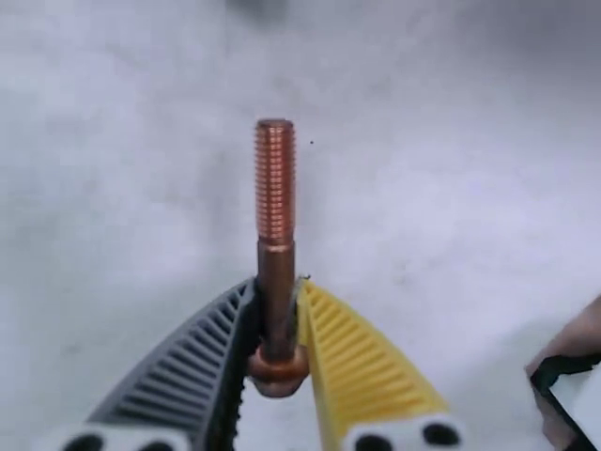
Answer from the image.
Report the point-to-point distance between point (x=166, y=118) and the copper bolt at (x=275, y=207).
~43 millimeters
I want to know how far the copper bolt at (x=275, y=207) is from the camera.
~106 millimeters
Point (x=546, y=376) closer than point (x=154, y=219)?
no
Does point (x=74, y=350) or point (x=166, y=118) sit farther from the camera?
point (x=74, y=350)
